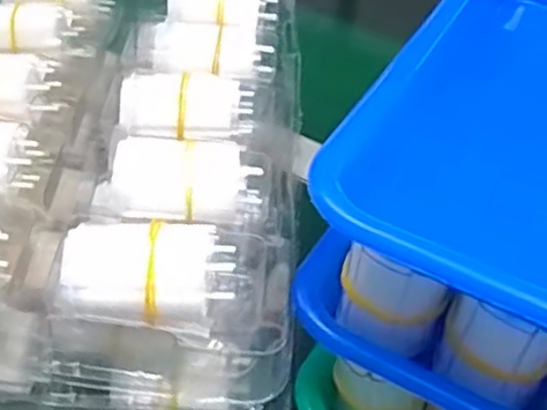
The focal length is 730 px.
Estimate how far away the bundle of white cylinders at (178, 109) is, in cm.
35.6
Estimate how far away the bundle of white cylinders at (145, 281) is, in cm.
28.0
